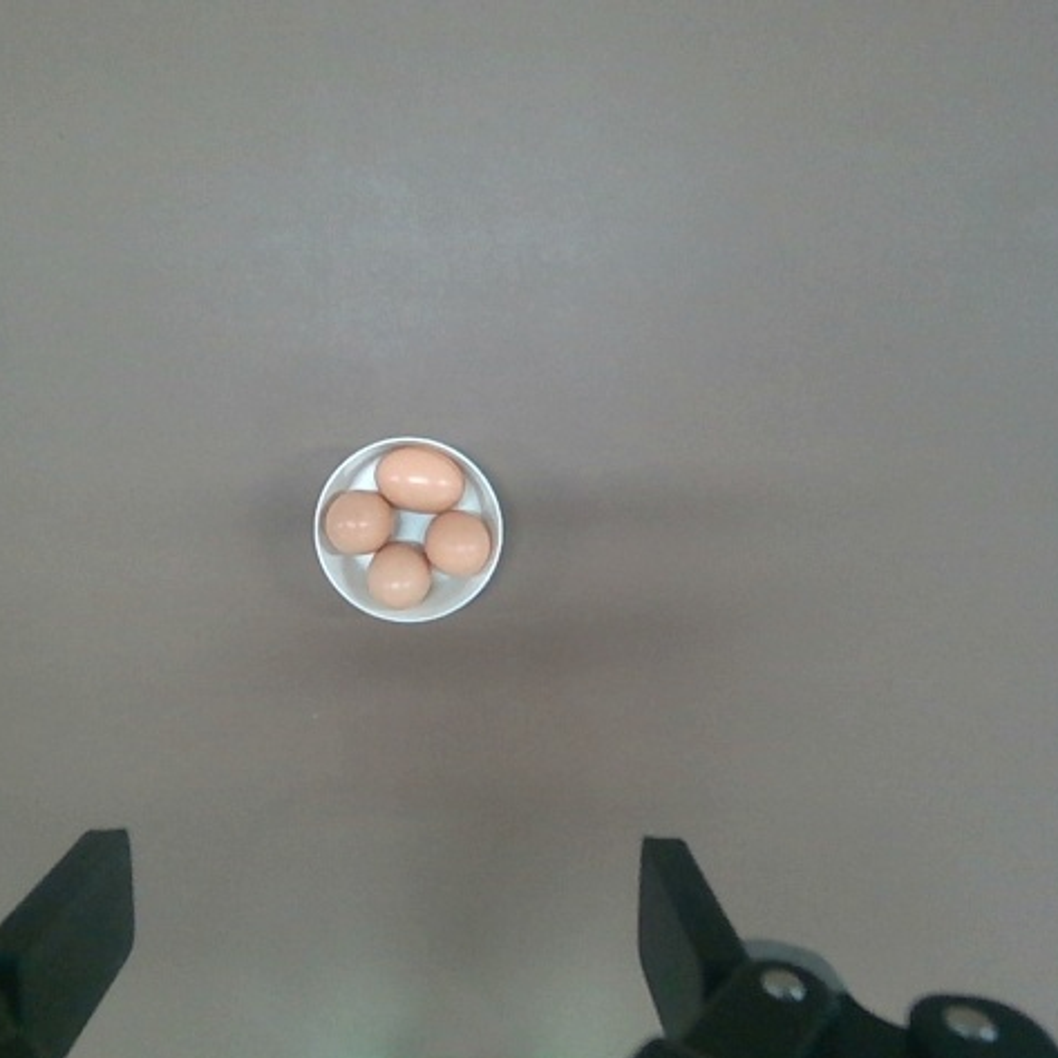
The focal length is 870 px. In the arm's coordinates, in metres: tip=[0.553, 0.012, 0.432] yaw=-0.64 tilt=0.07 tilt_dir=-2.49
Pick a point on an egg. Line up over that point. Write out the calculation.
Egg: pixel (417, 479)
Spot straight below the gripper: (440, 517)
Error right in the picture ≈ -0.014 m
Error up in the picture ≈ 0.026 m
Picture right, in the arm's axes = (cos(yaw), sin(yaw)) = (cos(-0.64), sin(-0.64)) = (0.802, -0.597)
Picture up, in the arm's axes = (-sin(yaw), cos(yaw)) = (0.597, 0.802)
Move = error right * picture right + error up * picture up = -0.014 * (0.802, -0.597) + 0.026 * (0.597, 0.802) = (0.004, 0.029) m
New position = tip + move = (0.553, 0.012) + (0.004, 0.029) = (0.557, 0.041) m
Length of the move = sqrt(0.004^2 + 0.029^2) = 0.029 m
Lined up before moving (within 0.02 m)? 0.029 >= 0.02, so no
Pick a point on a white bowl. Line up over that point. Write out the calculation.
White bowl: pixel (448, 593)
Spot straight below the gripper: (440, 517)
Error right in the picture ≈ 0.004 m
Error up in the picture ≈ -0.049 m
Picture right, in the arm's axes = (cos(yaw), sin(yaw)) = (cos(-0.64), sin(-0.64)) = (0.802, -0.597)
Picture up, in the arm's axes = (-sin(yaw), cos(yaw)) = (0.597, 0.802)
Move = error right * picture right + error up * picture up = 0.004 * (0.802, -0.597) + (-0.049) * (0.597, 0.802) = (-0.026, -0.042) m
New position = tip + move = (0.553, 0.012) + (-0.026, -0.042) = (0.527, -0.030) m
Length of the move = sqrt((-0.026)^2 + (-0.042)^2) = 0.049 m
Lined up before moving (within 0.02 m)? 0.049 >= 0.02, so no
